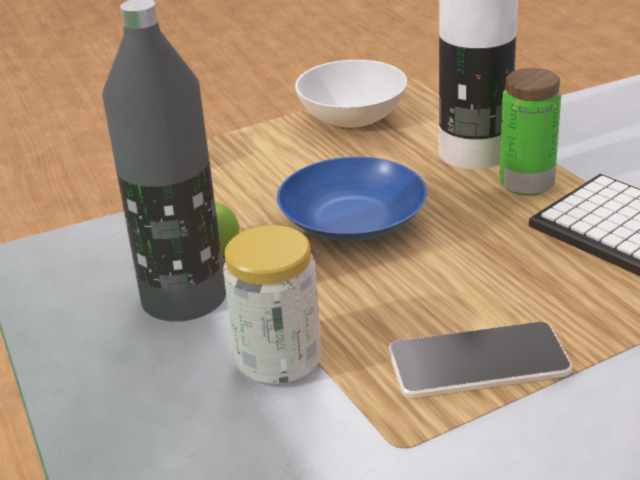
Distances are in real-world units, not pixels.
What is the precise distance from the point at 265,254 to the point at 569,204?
1.341ft

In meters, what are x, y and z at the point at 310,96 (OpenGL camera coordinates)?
(-0.013, 0.191, -1.396)

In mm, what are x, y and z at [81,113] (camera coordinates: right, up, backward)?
(-650, 345, -2853)

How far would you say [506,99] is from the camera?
1147 mm

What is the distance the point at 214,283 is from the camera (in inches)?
40.81

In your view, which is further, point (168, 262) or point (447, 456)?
point (168, 262)

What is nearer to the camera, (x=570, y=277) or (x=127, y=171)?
(x=127, y=171)

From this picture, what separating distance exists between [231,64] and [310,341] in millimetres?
2238

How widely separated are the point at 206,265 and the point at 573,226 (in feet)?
1.28

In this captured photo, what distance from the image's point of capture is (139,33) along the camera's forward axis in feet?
2.96

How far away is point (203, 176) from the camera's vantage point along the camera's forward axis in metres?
0.97

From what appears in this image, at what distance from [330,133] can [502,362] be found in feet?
1.65

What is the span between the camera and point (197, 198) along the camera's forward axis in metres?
0.98

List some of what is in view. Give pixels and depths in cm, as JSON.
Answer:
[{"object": "jar", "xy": [530, 131], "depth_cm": 114.5}]

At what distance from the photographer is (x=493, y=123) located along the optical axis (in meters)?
1.22

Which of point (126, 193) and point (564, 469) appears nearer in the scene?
point (564, 469)

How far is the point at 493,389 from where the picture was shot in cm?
92.5

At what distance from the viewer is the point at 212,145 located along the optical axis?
1344 mm
